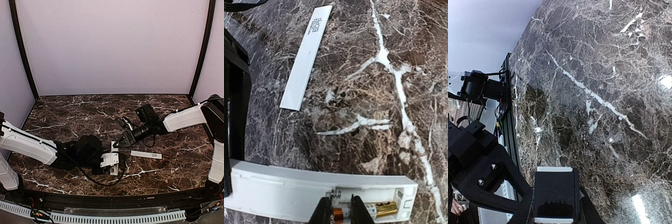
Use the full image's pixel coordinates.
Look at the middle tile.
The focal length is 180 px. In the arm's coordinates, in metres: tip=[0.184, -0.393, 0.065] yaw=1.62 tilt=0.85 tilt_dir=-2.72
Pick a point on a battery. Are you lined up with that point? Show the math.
Battery: at (380, 209)
Spot straight below the gripper: (344, 202)
Error right in the picture ≈ 0.018 m
Error up in the picture ≈ -0.008 m
Picture right, in the arm's axes = (cos(yaw), sin(yaw)) = (cos(1.62), sin(1.62)) = (-0.049, 0.999)
Picture up, in the arm's axes = (-sin(yaw), cos(yaw)) = (-0.999, -0.049)
Move = error right × picture right + error up × picture up = 0.018 × (-0.049, 0.999) + (-0.008) × (-0.999, -0.049) = (0.007, 0.018) m
New position = tip + move = (0.184, -0.393) + (0.007, 0.018) = (0.191, -0.375) m
Distance to move = √(0.007² + 0.018²) = 0.019 m
Lined up (within 0.02 m)? 0.019 < 0.02, so yes
